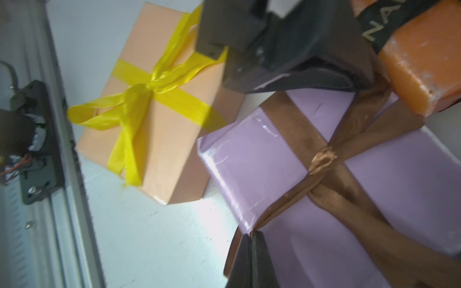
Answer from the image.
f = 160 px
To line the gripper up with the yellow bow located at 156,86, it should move 3.2 in left and 2.7 in up.
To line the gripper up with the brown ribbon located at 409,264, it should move 3.6 in right and 0.2 in down.
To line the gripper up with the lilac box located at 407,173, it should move 4.1 in right and 1.2 in up.
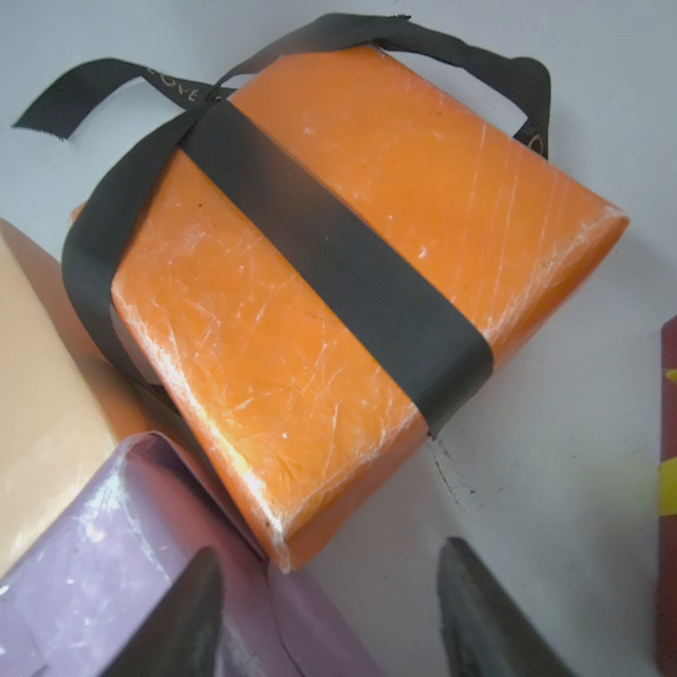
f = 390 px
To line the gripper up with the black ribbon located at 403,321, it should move 1.3 in right and 1.5 in up.
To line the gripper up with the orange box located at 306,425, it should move 0.1 in right and 0.7 in up.
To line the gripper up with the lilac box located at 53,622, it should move 2.5 in left and 0.8 in down.
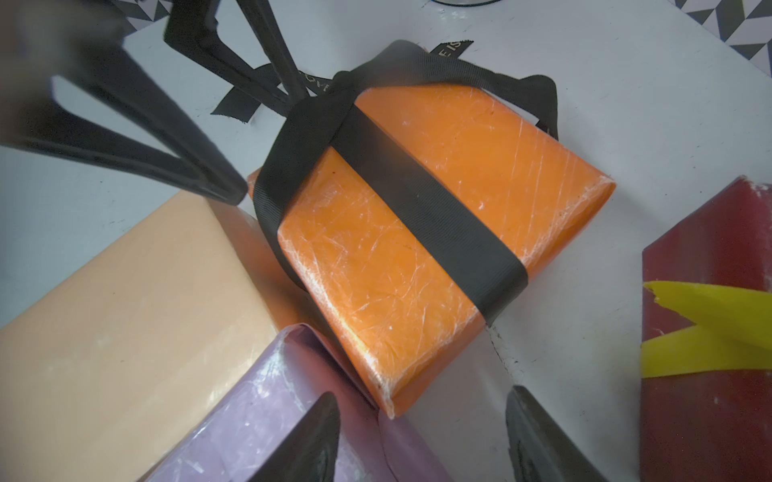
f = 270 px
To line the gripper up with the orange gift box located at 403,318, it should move 0.1 in right and 0.5 in up.
